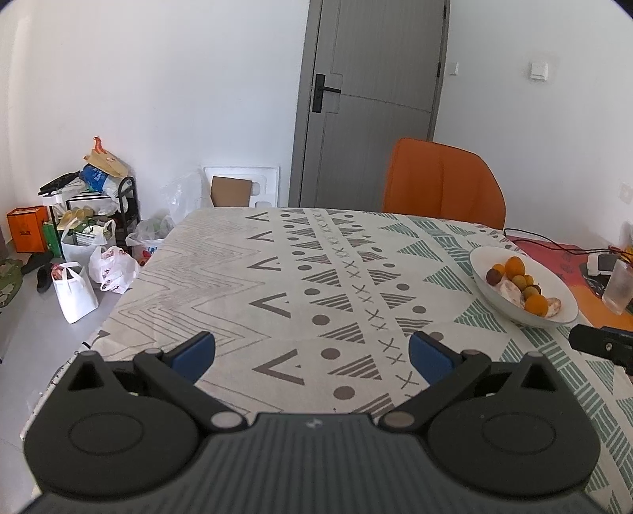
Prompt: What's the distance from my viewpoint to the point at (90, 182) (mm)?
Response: About 1281 mm

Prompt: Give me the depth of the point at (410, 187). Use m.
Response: About 0.80 m

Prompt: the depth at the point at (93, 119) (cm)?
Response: About 127 cm

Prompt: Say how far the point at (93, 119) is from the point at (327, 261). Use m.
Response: About 1.86 m

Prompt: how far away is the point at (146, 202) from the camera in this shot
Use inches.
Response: About 64 in

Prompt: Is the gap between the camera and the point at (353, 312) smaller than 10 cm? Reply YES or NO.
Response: NO

